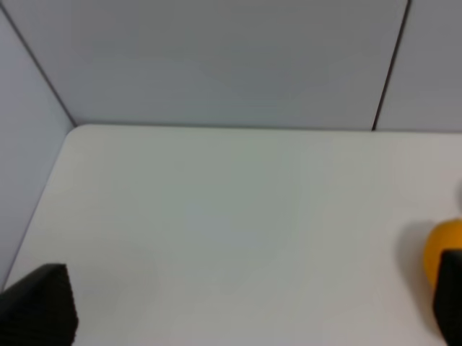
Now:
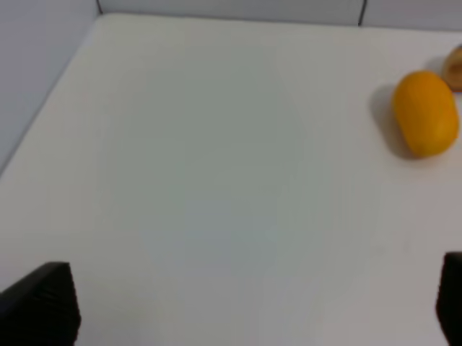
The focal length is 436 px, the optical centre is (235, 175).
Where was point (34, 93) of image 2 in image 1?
out of view
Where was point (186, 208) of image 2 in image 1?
out of view
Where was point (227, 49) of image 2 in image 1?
[221, 165]
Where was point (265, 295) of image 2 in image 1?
out of view
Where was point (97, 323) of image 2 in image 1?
out of view
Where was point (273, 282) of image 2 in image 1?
out of view
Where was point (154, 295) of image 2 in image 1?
out of view
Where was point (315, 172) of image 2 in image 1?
out of view
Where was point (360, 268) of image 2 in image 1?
out of view
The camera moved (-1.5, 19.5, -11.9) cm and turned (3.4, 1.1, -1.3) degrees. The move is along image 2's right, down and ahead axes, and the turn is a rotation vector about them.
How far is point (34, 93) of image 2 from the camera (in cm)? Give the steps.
Match in image 1: out of view, so can't triangulate
Estimated depth ≈ 50.5 cm
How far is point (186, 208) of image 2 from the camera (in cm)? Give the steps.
Match in image 1: out of view, so can't triangulate
Estimated depth ≈ 43.4 cm
